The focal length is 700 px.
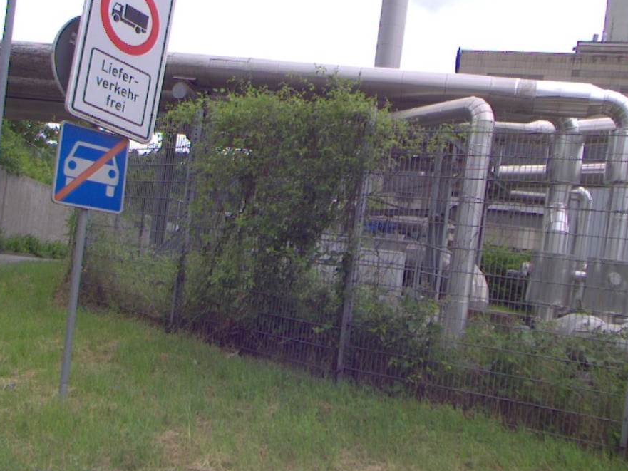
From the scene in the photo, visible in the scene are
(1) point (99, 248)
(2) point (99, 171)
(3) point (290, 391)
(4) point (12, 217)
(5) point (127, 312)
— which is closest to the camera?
(2) point (99, 171)

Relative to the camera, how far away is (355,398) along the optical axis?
6.22 metres

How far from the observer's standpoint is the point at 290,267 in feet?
24.1

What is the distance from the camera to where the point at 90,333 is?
26.4ft

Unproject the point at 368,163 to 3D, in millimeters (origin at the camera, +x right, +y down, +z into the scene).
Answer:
(502, -643, 6624)

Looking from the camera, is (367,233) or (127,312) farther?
(127,312)

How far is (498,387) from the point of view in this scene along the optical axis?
240 inches

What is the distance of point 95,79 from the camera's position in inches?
214

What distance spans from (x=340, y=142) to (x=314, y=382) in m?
2.27

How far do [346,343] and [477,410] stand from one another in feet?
4.38

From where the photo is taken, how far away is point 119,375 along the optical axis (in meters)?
6.45

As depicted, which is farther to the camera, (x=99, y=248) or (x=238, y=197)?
(x=99, y=248)

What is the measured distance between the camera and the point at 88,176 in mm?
5479

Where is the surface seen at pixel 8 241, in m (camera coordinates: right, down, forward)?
(-13.49, 0.25, 30.96)

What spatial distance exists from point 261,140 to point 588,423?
13.2 ft

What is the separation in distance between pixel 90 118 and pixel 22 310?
18.0ft

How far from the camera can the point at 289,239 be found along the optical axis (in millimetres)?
7182

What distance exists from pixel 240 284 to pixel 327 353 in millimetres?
1318

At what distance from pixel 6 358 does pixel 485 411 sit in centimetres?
449

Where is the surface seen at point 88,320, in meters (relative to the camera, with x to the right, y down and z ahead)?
(-2.85, 1.04, 8.81)

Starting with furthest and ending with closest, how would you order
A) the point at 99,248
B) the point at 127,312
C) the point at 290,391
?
the point at 99,248, the point at 127,312, the point at 290,391

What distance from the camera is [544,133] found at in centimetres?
599

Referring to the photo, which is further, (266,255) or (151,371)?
(266,255)
